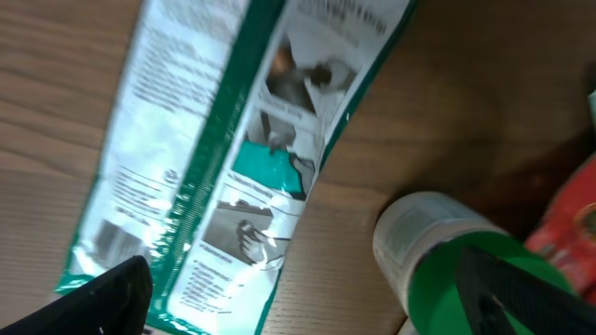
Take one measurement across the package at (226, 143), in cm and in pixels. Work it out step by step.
Actual span ≈ 12.2 cm
Edges: (116, 97), (313, 180)
Span in the image = √((313 - 116)² + (180 - 97)²) = 214 px
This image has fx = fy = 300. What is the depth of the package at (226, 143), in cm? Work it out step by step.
Depth = focal length · actual span / span in the image = 300 · 12.2 / 214 = 17.1 cm
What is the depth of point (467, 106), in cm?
19.1
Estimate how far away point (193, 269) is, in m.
0.185
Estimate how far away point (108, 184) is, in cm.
17.8
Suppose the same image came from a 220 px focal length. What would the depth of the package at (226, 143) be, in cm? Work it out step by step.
Depth = focal length · actual span / span in the image = 220 · 12.2 / 214 = 12.5 cm
